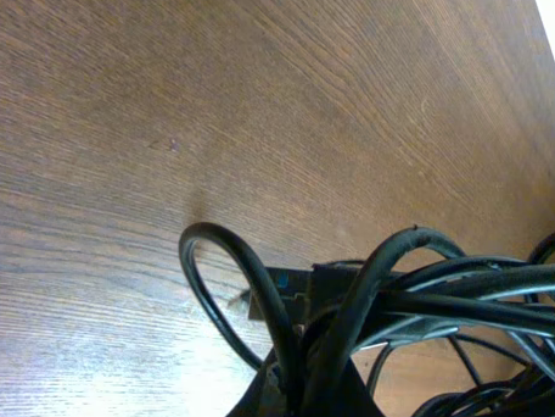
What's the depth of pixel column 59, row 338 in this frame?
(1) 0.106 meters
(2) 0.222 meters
2
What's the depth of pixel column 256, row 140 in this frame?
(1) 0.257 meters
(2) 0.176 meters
1
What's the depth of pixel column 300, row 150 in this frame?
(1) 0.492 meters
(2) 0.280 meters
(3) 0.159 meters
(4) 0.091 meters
2
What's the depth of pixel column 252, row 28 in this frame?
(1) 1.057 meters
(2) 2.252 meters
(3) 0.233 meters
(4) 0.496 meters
3
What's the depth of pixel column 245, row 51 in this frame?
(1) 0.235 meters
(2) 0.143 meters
1
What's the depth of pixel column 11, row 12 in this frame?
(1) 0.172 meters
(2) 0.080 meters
1
